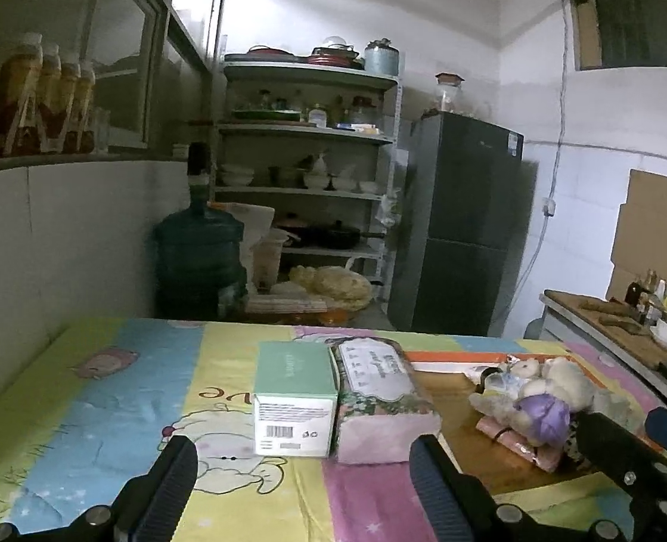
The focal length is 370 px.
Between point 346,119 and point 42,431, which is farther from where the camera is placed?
point 346,119

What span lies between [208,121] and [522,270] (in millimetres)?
2081

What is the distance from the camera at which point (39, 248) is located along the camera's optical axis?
1.337ft

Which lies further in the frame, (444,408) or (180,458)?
(444,408)

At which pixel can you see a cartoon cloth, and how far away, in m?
(99, 421), 0.279 m

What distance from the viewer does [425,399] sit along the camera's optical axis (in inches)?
11.30

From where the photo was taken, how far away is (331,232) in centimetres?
214.4

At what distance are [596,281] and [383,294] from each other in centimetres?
140.5

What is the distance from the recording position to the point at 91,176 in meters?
0.568

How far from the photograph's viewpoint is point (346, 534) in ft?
0.674

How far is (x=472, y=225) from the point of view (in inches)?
79.54

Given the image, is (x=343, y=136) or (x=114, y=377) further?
(x=343, y=136)

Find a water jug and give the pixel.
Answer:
(198, 260)

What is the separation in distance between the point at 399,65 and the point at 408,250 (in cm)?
114.2

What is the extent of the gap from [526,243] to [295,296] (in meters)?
1.693

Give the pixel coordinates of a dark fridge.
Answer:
[463, 224]

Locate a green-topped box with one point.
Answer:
(294, 406)

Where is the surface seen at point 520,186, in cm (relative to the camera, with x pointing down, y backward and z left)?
(-61.2, -219.2, -124.4)

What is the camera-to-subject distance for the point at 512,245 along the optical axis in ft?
7.452

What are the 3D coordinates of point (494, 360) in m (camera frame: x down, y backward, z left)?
(0.110, -0.442, -0.215)

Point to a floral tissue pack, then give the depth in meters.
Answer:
(380, 403), 0.273 meters

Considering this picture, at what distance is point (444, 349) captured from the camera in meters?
0.518
